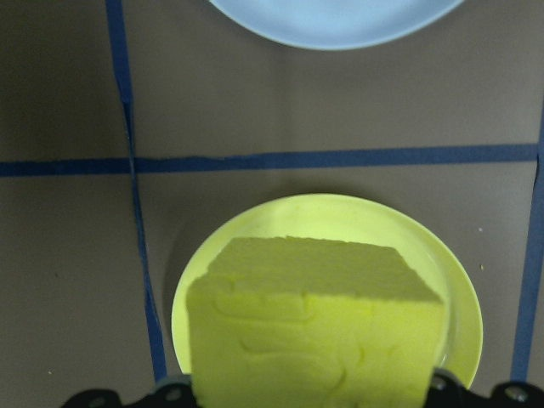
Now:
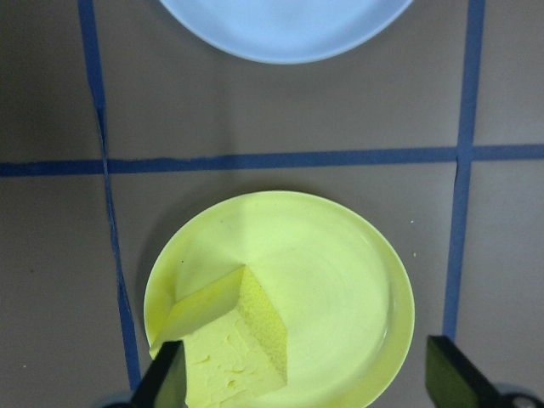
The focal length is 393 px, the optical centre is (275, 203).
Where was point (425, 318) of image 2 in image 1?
[491, 341]
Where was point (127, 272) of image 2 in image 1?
[156, 280]
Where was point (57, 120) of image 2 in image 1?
[80, 114]
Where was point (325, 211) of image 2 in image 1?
[378, 217]
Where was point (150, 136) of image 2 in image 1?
[179, 131]
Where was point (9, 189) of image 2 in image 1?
[32, 190]
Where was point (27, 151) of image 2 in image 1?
[50, 149]
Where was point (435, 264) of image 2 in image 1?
[506, 281]
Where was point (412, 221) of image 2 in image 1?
[480, 230]
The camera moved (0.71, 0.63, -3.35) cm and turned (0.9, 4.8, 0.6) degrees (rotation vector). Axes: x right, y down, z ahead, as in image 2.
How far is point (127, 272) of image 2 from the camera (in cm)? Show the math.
Match in image 1: (156, 280)
Lens distortion: small
With the camera's turn undone = (156, 280) rotated by (-0.9, -4.8, -0.6) degrees = (119, 290)
Disparity in y = 290 - 272 = 18 px
Pixels from centre = 290 - 203 = 87 px
Depth = (focal length * move down - pixels from centre * move ahead) / disparity = (393 * 0.63 - 87 * (-3.35)) / 18 = (247.59 - (-291.45)) / 18 = 539.04 / 18 = 29.9 cm
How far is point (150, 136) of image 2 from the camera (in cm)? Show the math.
Match in image 1: (179, 131)
Lens distortion: small
With the camera's turn undone = (179, 131) rotated by (-0.9, -4.8, -0.6) degrees = (143, 137)
Disparity in x = 143 - 150 = -7 px, too small to triangulate
Depth by eye ≈ 26.9 cm
